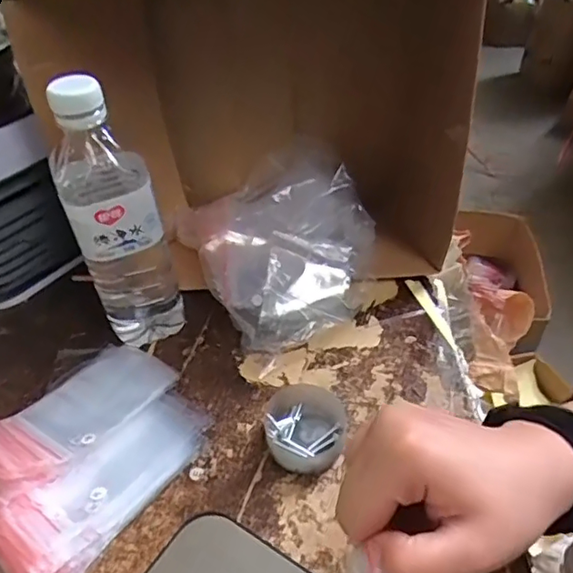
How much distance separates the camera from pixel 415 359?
17.25 inches

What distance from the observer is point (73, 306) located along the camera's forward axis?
0.515 m

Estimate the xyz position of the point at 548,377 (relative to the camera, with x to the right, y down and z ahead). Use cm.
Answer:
(57.4, 20.0, 120.1)

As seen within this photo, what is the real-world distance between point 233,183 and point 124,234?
21.4 centimetres

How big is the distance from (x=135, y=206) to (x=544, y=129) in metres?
2.319

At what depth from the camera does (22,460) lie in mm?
362

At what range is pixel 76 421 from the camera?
40.4 centimetres

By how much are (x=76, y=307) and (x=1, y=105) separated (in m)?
0.184

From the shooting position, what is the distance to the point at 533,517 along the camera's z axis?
0.236m

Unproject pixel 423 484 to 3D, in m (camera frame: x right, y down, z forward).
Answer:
(0.058, 0.083, 0.232)

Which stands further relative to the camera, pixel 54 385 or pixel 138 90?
pixel 138 90

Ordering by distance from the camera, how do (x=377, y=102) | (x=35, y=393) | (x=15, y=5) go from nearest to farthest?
(x=15, y=5)
(x=35, y=393)
(x=377, y=102)

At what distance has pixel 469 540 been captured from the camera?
0.736 ft

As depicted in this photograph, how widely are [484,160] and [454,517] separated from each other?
222.9cm

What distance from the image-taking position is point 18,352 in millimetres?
470

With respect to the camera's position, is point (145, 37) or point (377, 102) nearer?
point (145, 37)

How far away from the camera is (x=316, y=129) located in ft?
1.866

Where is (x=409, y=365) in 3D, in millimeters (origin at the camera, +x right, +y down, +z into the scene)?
(98, 62, 434)

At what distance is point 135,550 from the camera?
34.4 centimetres

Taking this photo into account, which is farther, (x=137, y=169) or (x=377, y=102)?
(x=377, y=102)

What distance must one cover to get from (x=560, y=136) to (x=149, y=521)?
7.617 feet

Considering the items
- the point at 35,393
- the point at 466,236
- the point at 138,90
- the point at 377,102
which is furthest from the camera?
the point at 466,236

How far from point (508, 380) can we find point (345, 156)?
1.854 feet
